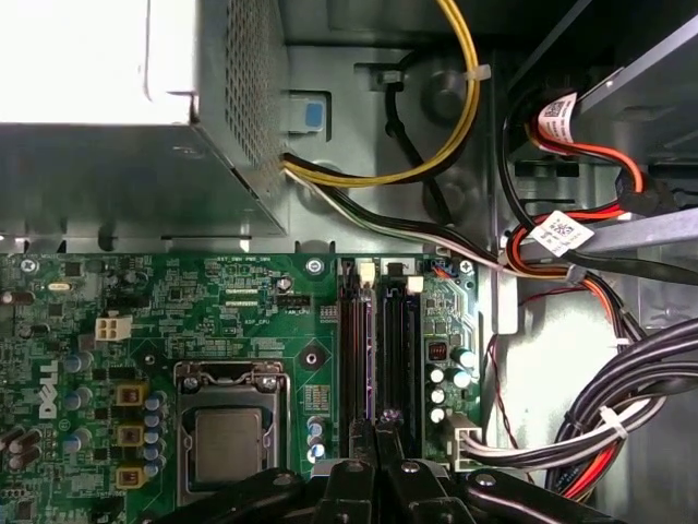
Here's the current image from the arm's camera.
(1) At which pixel can you see the processor socket, and how far away, in cm?
Solution: (x=228, y=436), 19.5 cm
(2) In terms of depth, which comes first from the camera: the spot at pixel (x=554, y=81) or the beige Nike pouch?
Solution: Not in the image.
(3) Is a green circuit board in the frame? Return a boolean.
Solution: True
